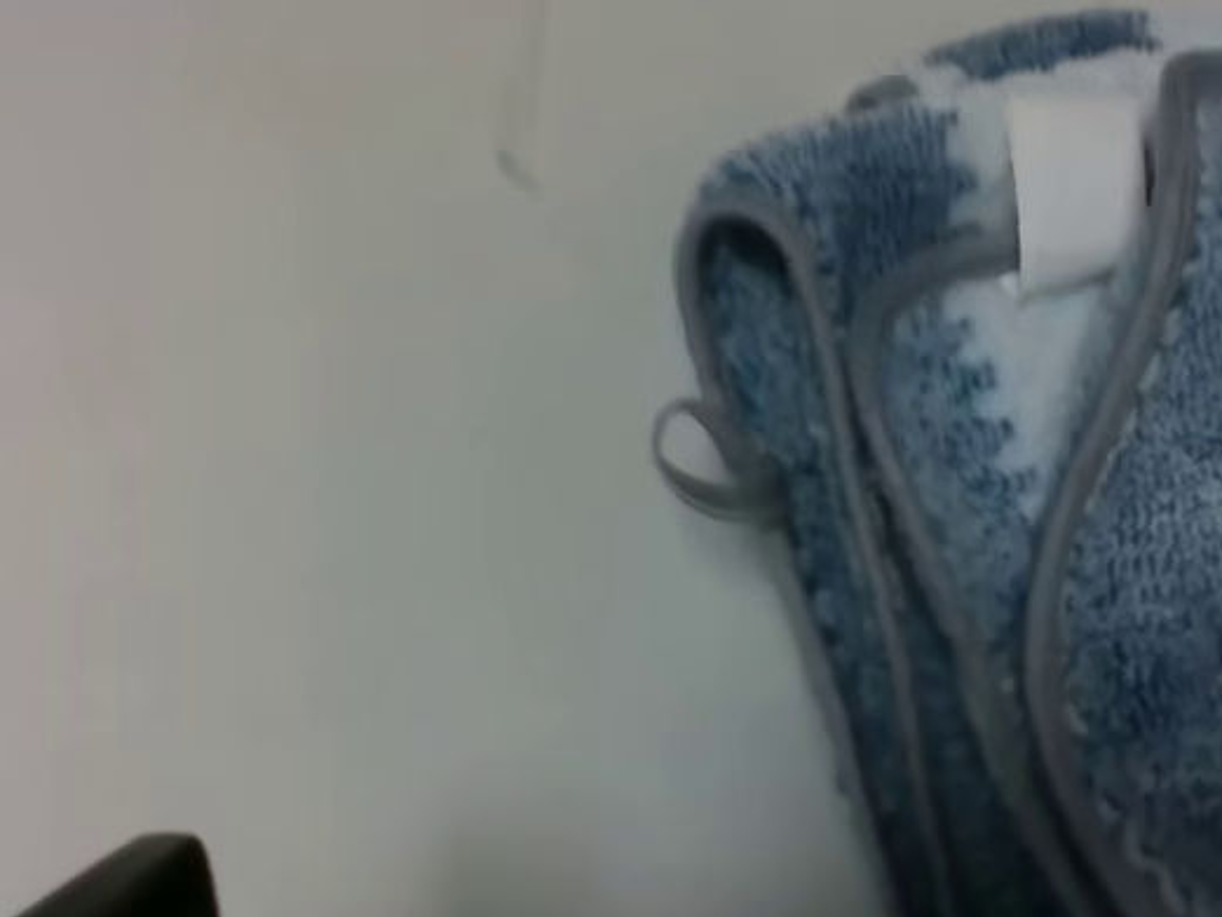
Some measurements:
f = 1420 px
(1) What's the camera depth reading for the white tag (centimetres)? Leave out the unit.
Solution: 23.2
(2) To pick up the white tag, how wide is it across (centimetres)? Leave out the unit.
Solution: 2.0
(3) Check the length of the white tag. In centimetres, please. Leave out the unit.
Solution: 3.2
